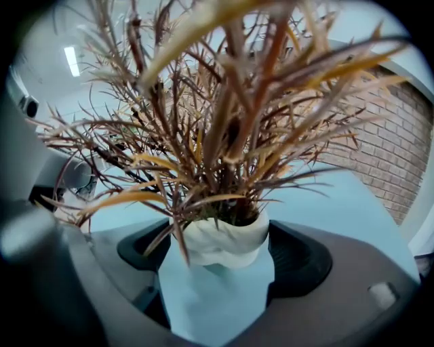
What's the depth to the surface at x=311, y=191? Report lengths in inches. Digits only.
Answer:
8.2
